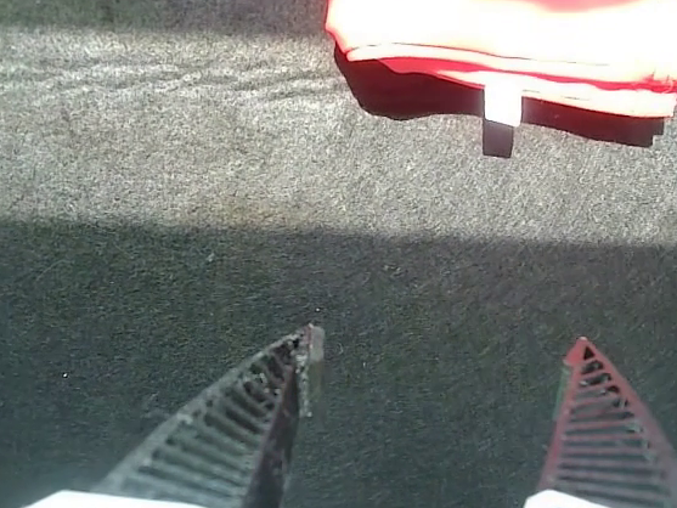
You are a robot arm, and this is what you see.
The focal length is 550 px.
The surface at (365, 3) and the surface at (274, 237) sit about 104 millimeters from each other.
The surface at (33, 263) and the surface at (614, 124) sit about 271 millimeters from each other.
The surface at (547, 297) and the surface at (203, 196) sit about 169 millimeters from each other.
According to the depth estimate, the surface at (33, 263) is 239 millimeters from the camera.
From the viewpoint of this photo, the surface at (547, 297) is 267 millimeters away.
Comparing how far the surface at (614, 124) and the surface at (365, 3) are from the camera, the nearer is the surface at (365, 3).
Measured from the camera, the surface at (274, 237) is 250 millimeters away.
